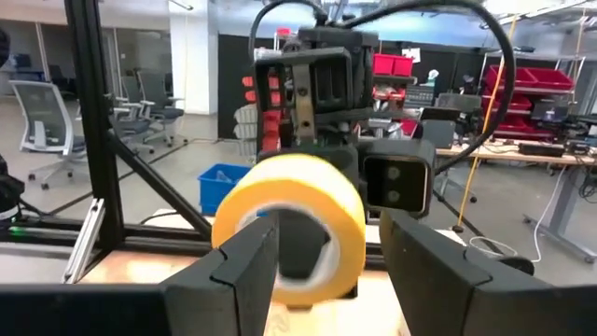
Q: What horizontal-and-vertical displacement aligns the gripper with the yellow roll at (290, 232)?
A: Left: 1.4cm, down: 1.5cm
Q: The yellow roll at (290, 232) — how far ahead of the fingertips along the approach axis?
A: 1.6cm
